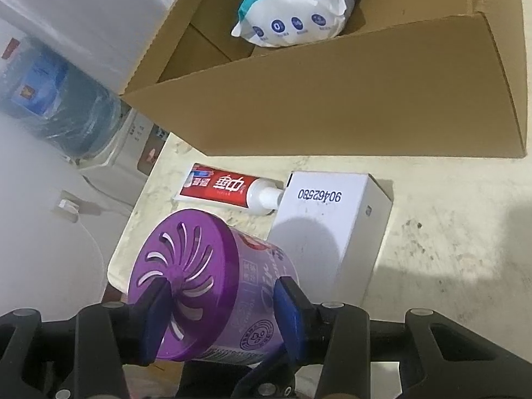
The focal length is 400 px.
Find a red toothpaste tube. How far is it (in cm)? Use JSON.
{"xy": [221, 189], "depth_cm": 32.1}
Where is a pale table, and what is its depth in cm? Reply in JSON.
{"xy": [526, 254], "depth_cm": 15.4}
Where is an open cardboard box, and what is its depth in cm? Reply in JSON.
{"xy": [335, 107], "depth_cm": 21.9}
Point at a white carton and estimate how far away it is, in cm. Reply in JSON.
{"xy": [335, 221], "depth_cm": 20.9}
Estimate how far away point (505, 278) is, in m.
0.158
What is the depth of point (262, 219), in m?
0.301
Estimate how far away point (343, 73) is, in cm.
18.8
